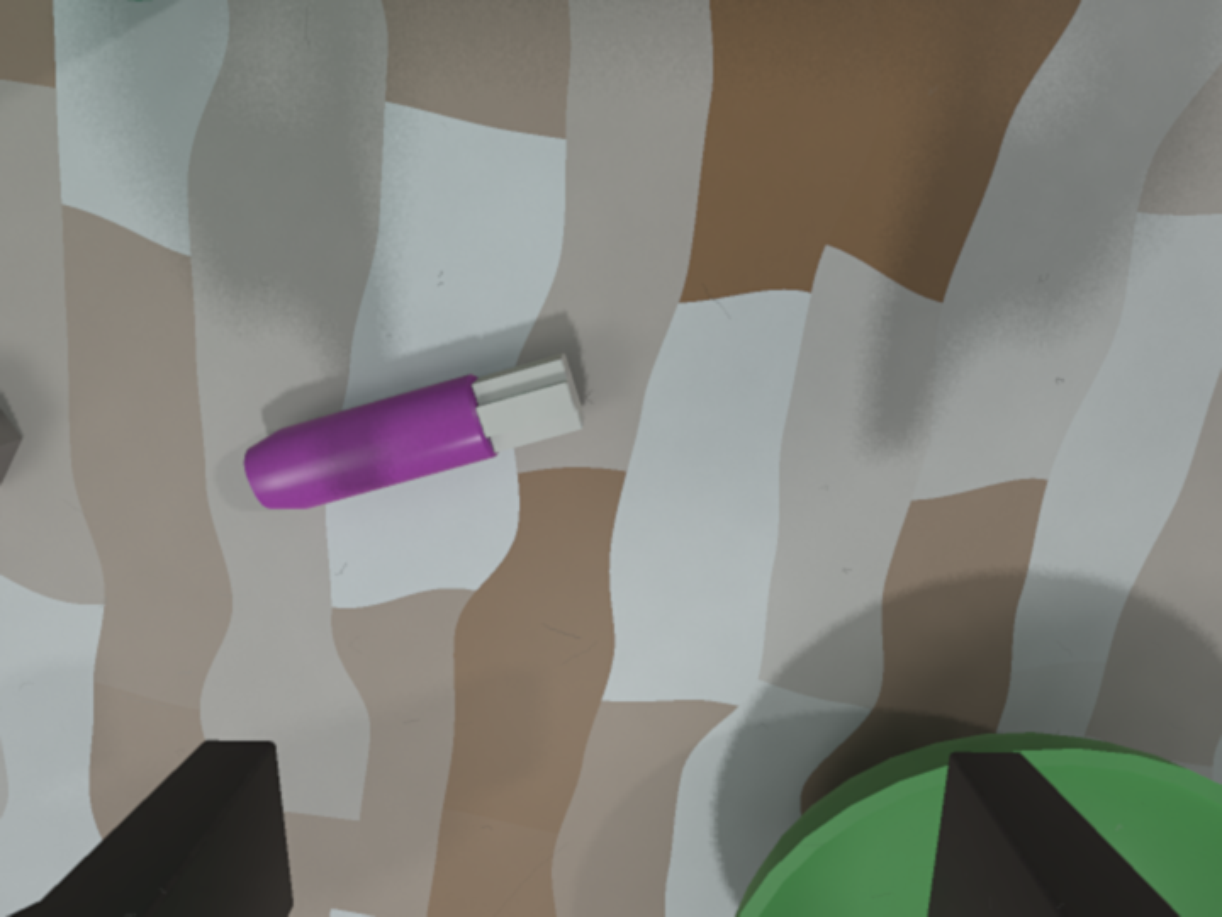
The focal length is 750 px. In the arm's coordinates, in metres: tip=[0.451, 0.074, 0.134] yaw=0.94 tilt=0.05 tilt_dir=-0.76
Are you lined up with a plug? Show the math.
Plug: pixel (413, 435)
Spot straight below the gripper: (615, 590)
Error right in the picture ~ -0.032 m
Error up in the picture ~ 0.032 m
Picture right, in the arm's axes = (cos(yaw), sin(yaw)) = (cos(0.94), sin(0.94)) = (0.590, 0.808)
Picture up, in the arm's axes = (-sin(yaw), cos(yaw)) = (-0.808, 0.590)
Move = error right * picture right + error up * picture up = -0.032 * (0.590, 0.808) + 0.032 * (-0.808, 0.590) = (-0.045, -0.007) m
New position = tip + move = (0.451, 0.074) + (-0.045, -0.007) = (0.406, 0.067) m
Distance to move = sqrt((-0.045)**2 + (-0.007)**2) = 0.046 m
Lined up (within 0.02 m)? 0.046 >= 0.02, so no
